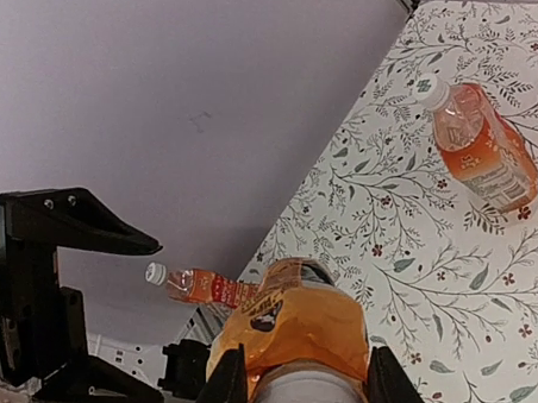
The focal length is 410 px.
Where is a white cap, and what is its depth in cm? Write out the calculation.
Location: (432, 89)
Opposite edges: (417, 79), (445, 102)
Span in pixels = sqrt((445 - 417)^2 + (102 - 79)^2) = 36 px
True span ≈ 3.2 cm
Depth = focal length * true span / span in pixels = 410 * 3.2 / 36 = 36.4 cm
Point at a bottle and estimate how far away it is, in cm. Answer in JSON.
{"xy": [482, 149], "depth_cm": 34.4}
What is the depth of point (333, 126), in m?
0.801
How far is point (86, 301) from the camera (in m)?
0.642
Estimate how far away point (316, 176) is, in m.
0.718
